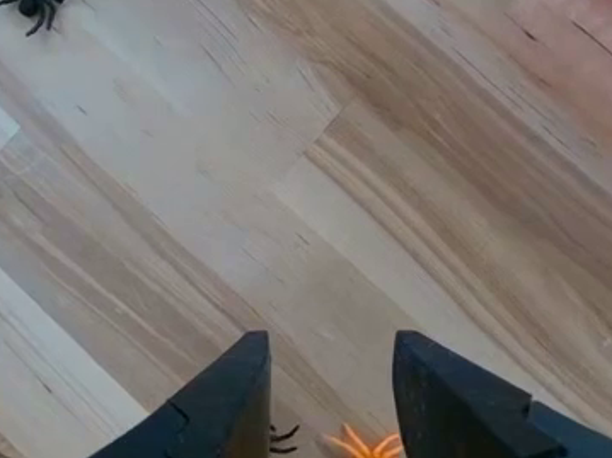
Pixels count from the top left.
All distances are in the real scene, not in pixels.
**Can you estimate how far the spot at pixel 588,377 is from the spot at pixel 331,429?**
0.089 m.

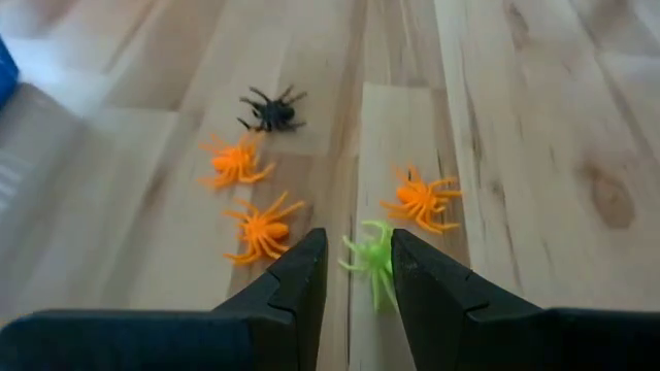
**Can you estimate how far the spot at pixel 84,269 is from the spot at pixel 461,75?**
0.194 m.

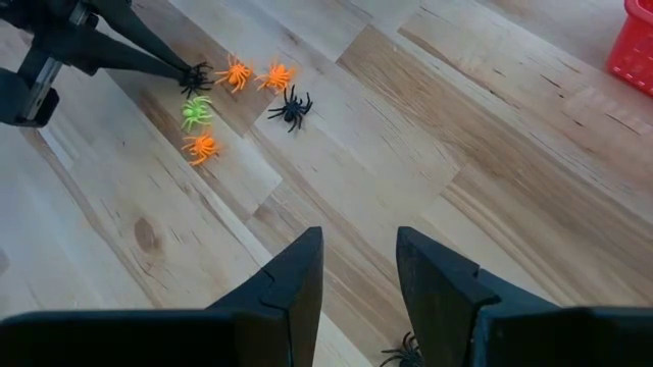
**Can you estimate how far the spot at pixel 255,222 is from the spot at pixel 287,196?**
0.030 m.

